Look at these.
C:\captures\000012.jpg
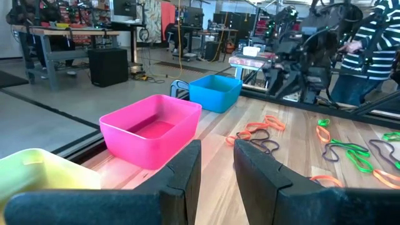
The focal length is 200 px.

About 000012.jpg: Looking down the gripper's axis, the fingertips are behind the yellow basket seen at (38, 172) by 4.6 in.
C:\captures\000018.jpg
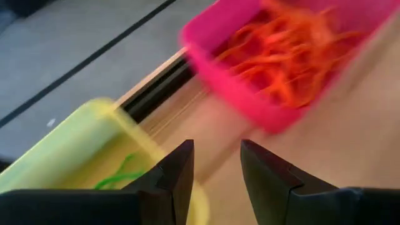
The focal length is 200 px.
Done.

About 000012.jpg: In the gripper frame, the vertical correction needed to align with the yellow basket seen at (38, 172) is 3.9 in down.
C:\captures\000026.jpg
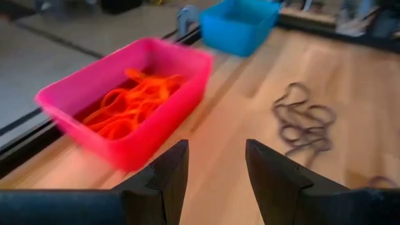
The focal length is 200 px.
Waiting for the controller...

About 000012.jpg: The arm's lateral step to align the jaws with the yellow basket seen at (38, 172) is 8.5 in to the left.
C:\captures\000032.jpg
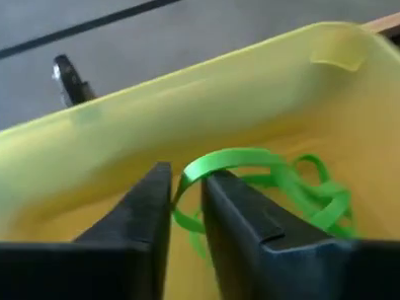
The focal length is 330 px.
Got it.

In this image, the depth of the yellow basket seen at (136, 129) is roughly 5.6 in.
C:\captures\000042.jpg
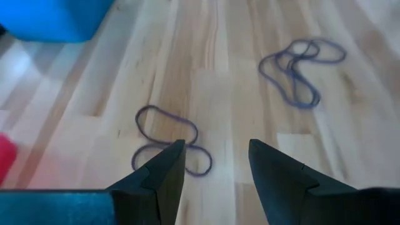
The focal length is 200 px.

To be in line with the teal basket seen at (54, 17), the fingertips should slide 7.4 in to the left.
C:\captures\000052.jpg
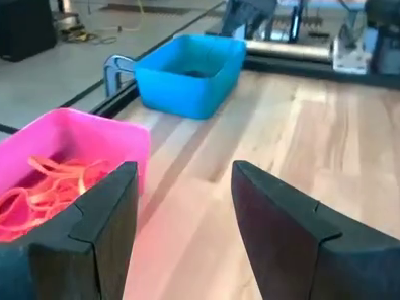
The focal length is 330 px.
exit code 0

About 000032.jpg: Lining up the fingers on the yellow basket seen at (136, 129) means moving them 0.8 in to the left and 0.1 in up.
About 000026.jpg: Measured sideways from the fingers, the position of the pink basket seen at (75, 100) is 6.6 in to the left.
